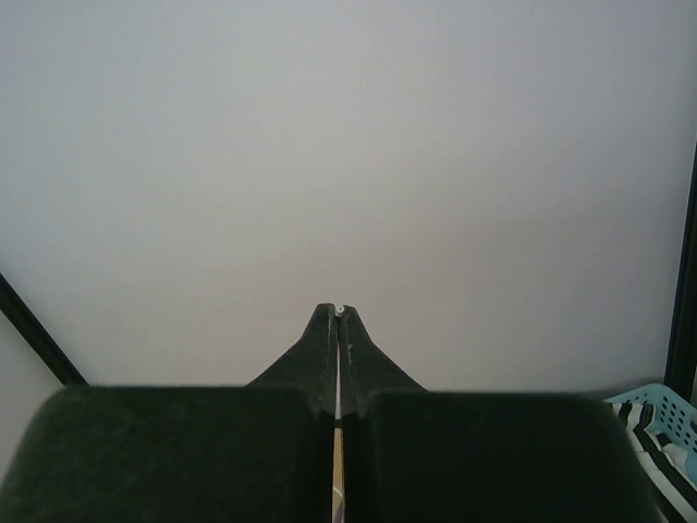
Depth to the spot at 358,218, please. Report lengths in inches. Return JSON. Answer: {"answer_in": 25.9}
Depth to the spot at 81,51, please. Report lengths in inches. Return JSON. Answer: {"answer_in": 23.3}
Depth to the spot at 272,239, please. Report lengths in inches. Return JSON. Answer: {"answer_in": 27.7}
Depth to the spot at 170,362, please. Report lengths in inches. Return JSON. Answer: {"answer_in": 35.6}
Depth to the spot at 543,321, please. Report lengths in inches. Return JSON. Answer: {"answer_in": 27.9}
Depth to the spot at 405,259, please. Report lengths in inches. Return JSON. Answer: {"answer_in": 27.0}
